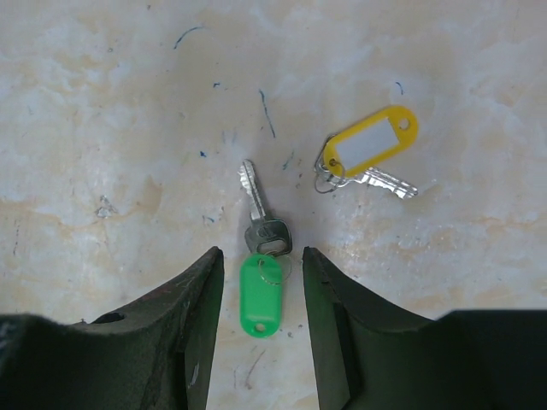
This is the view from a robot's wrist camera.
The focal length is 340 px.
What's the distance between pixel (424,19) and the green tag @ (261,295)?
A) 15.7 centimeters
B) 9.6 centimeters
A
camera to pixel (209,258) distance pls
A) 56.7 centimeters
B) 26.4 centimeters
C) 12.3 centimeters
C
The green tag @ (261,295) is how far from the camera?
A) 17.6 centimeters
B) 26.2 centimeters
A
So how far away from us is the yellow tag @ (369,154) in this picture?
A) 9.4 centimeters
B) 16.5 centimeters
B
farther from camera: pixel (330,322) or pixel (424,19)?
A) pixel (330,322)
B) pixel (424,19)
B
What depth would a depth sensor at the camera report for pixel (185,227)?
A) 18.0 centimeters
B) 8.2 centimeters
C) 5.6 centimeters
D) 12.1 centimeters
A
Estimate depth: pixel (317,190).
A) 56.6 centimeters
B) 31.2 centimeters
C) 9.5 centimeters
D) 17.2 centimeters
D
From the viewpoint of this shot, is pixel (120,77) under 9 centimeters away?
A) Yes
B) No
B
